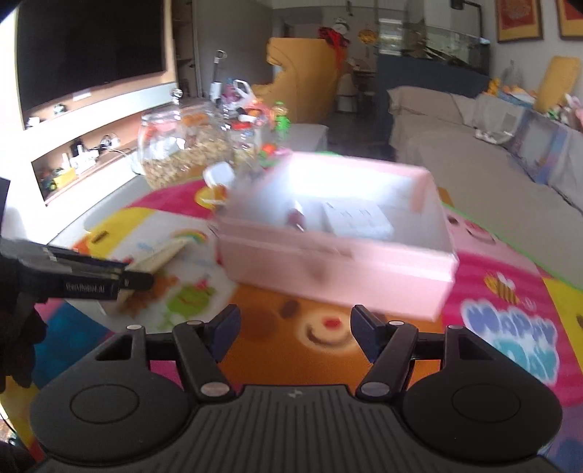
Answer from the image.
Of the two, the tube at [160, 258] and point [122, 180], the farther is point [122, 180].
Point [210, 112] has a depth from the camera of six hundred forty-three millimetres.
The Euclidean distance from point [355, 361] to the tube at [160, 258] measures two hundred twenty-four millimetres.
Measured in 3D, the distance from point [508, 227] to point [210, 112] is seven hundred eighty-nine millimetres.
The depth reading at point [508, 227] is four hundred sixty-five millimetres.
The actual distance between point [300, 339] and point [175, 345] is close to one hundred forty-three millimetres.
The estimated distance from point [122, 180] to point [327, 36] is two thousand two millimetres.
